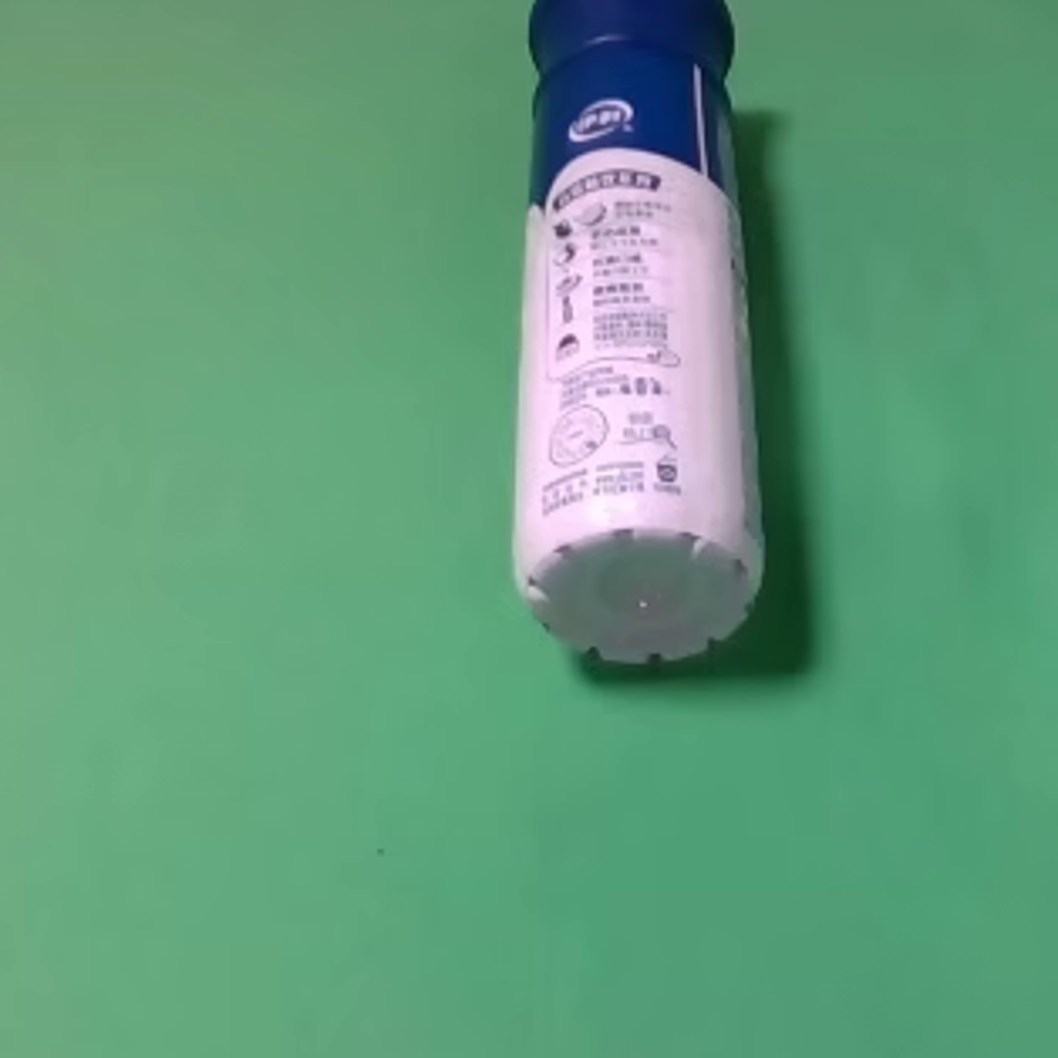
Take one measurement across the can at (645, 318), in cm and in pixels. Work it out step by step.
True size ≈ 4.6 cm
Opposite edges: (523, 318), (746, 318)
Apparent size = 746 - 523 = 223 px
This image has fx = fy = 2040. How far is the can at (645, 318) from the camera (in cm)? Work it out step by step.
Distance = focal length * true size / apparent size = 2040 * 4.6 / 223 = 42.1 cm
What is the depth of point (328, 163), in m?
0.530
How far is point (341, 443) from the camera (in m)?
0.462
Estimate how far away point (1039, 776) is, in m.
0.393
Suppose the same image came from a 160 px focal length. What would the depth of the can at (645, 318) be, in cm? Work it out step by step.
Distance = focal length * true size / apparent size = 160 * 4.6 / 223 = 3.3 cm
